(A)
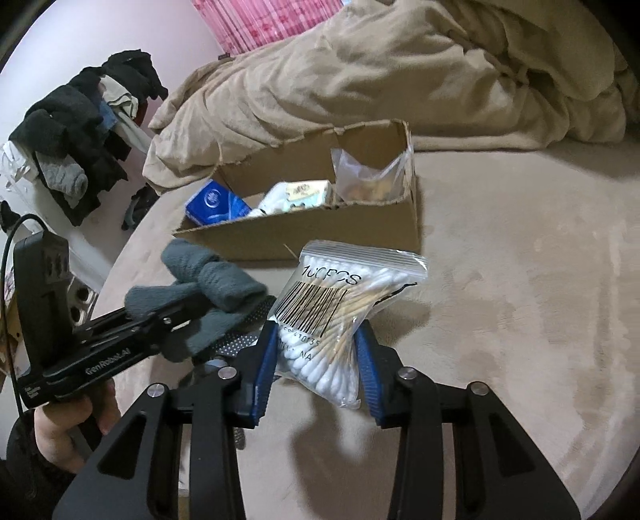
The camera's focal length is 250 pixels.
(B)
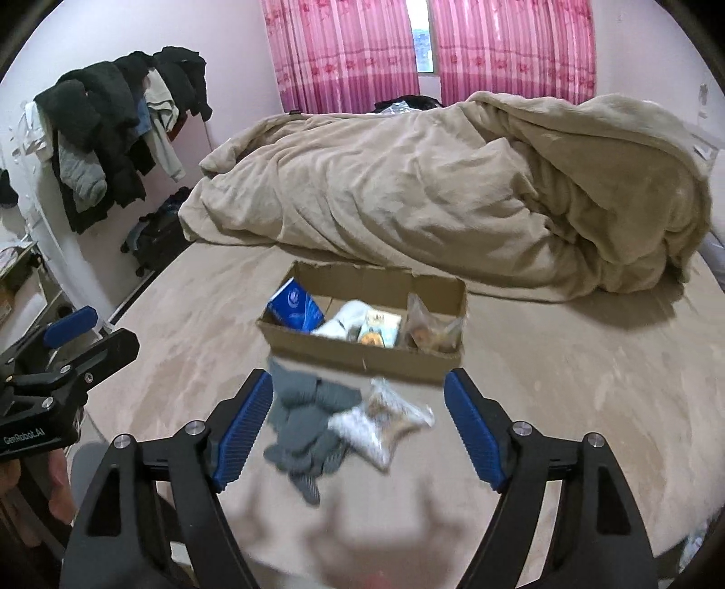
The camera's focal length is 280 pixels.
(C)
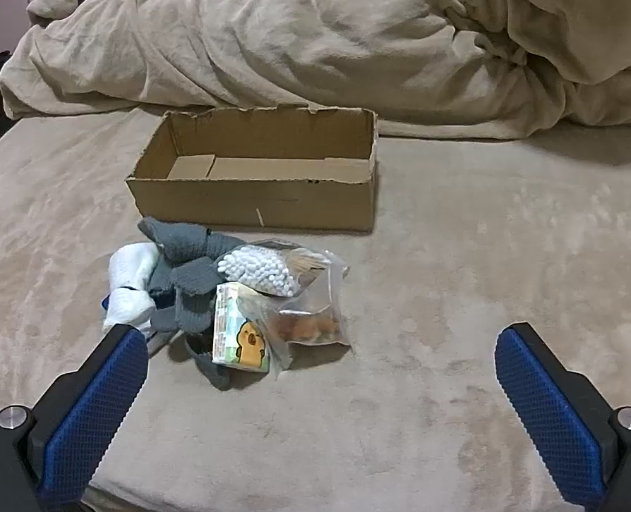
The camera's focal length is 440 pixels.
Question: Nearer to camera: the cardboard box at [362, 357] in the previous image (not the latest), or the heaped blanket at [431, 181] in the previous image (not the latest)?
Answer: the cardboard box

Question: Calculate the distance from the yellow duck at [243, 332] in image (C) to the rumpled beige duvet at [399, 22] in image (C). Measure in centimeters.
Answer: 38.0 cm

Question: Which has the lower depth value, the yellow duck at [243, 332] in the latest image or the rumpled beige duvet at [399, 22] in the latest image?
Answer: the yellow duck

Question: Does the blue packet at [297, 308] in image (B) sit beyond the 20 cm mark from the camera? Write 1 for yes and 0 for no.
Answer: 1

